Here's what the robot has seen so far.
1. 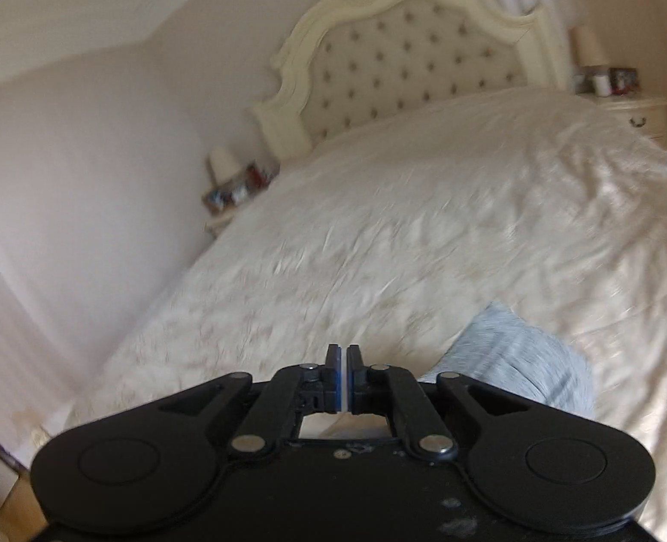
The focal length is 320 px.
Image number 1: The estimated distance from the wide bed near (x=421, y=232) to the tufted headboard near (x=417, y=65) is 1.24 meters.
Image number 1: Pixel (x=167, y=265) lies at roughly 1.78 meters from the camera.
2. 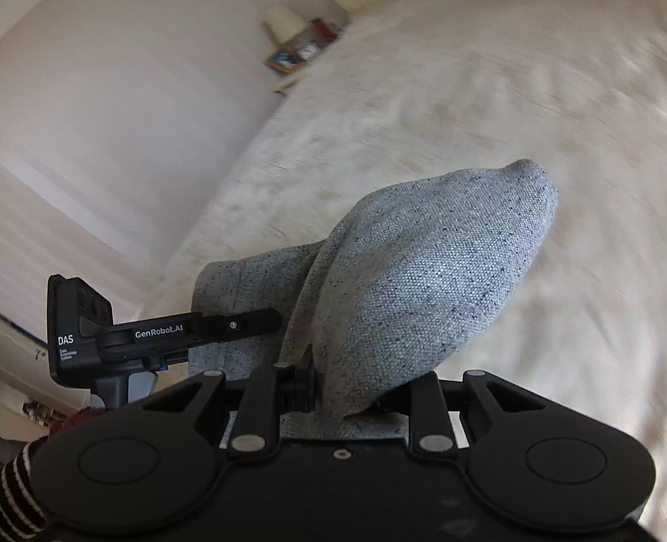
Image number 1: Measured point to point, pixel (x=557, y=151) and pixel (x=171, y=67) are 2.36 meters apart.
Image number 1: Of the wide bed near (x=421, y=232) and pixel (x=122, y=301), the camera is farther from pixel (x=122, y=301).
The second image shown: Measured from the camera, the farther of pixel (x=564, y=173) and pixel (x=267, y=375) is pixel (x=564, y=173).
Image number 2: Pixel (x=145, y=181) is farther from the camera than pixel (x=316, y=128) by 0.56 meters.
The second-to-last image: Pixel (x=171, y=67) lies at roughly 1.73 meters from the camera.
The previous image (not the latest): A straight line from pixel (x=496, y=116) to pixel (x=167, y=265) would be 1.94 meters long.
